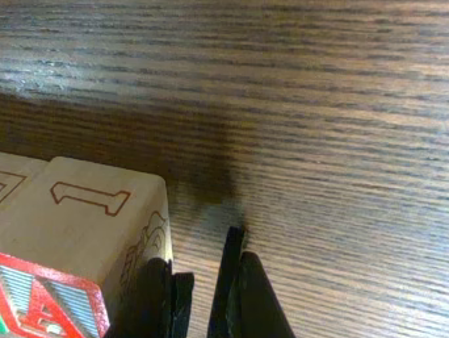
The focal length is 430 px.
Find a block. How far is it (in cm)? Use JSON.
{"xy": [61, 250], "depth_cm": 8.0}
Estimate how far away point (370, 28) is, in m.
0.064
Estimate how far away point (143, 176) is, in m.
0.097
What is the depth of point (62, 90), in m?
0.094
